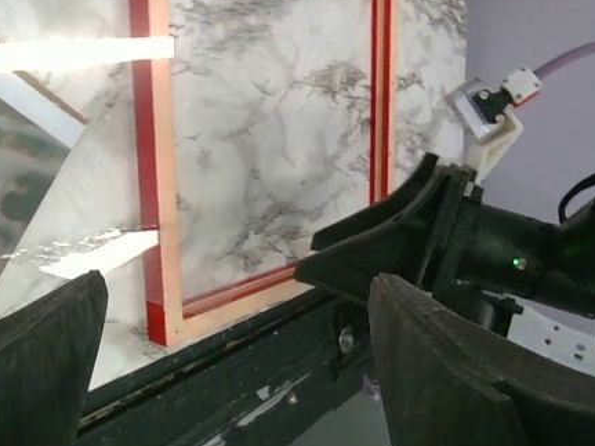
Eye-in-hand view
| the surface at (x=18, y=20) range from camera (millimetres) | 280 |
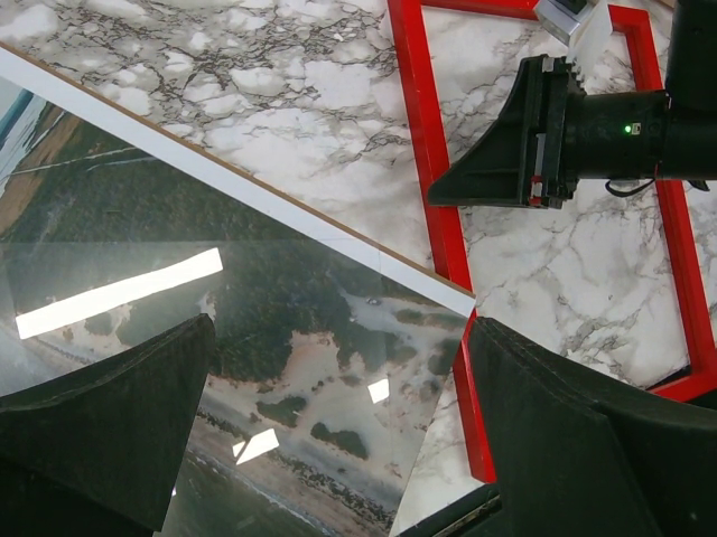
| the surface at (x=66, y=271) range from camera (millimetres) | 266 |
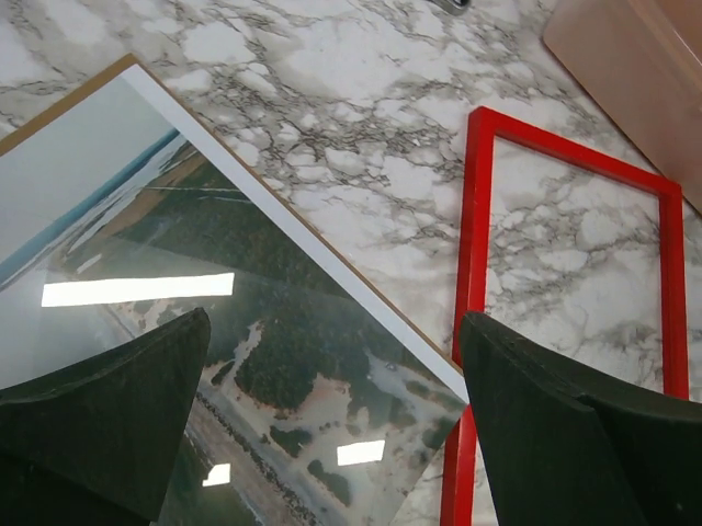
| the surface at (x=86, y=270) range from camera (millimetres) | 299 |
